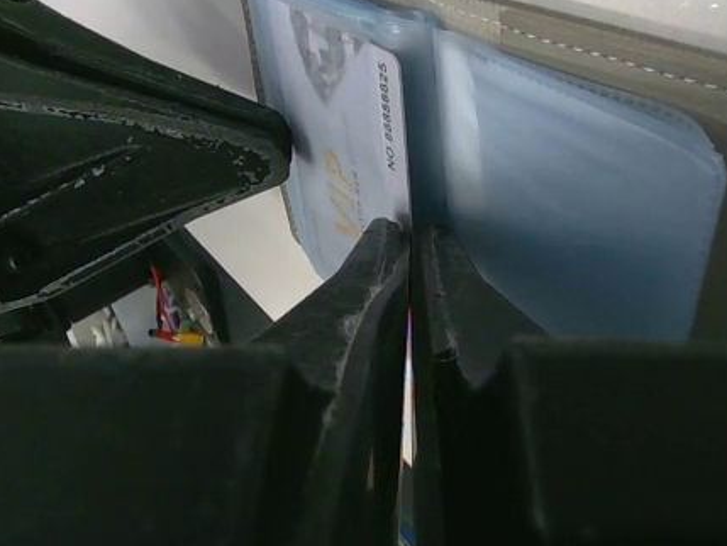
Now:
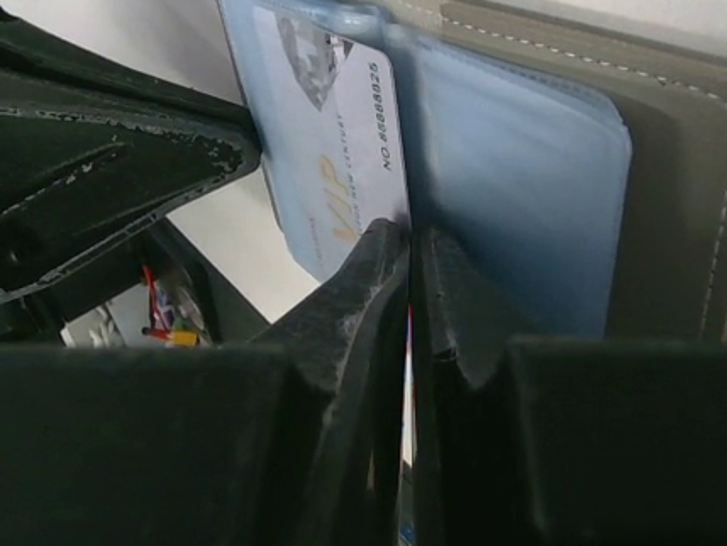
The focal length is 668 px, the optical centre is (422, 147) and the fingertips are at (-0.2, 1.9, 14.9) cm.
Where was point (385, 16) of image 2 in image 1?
[433, 22]
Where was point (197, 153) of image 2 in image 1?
[221, 161]
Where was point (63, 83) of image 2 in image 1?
[76, 76]
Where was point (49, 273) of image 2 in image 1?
[51, 285]
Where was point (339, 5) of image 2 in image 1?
[382, 10]
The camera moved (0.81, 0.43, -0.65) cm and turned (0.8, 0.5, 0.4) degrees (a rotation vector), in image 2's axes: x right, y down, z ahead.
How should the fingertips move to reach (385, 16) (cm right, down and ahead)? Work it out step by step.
In image 1: (433, 22)
Lens distortion: small
With the camera's turn undone = (433, 22) rotated by (-0.8, -0.5, -0.4) degrees = (426, 32)
Shift in x = 426 − 385 = 41 px
Pixels from centre = 426 − 422 = 4 px
Depth = (focal length × move right − pixels from centre × move ahead) ÷ shift = (668 × 0.81 − 4 × (-0.65)) ÷ 41 = (541.08 − (-2.6)) ÷ 41 = 543.68 ÷ 41 = 13.3 cm
Right of the camera = (x − centre x) × depth ÷ focal length = (385 − 422) × 13.3 ÷ 668 = -0.7 cm
Down from the camera = (y − centre y) × depth ÷ focal length = (16 − 147) × 13.3 ÷ 668 = -2.6 cm
From the fingertips = (right, down, depth) − fingertips = (-0.7, -2.6, 13.3) − (-0.2, 1.9, 14.9) = (-0.5, -4.5, -1.6) cm
Would closing now pinch that exact spot? no
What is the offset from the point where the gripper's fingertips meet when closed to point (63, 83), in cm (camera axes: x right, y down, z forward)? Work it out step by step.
In image 1: (76, 76)
Lens distortion: small
With the camera's turn undone = (76, 76) rotated by (-0.8, -0.5, -0.4) degrees = (69, 88)
Shift in x = 69 − 63 = 6 px, too small to triangulate
Estimated depth ≈ 17.7 cm
Right of the camera = (x − centre x) × depth ÷ focal length = (63 − 422) × 17.7 ÷ 668 = -9.5 cm
Down from the camera = (y − centre y) × depth ÷ focal length = (83 − 147) × 17.7 ÷ 668 = -1.7 cm
From the fingertips = (right, down, depth) − fingertips = (-9.5, -1.7, 17.7) − (-0.2, 1.9, 14.9) = (-9.3, -3.6, 2.8) cm
Would closing now pinch that exact spot? no
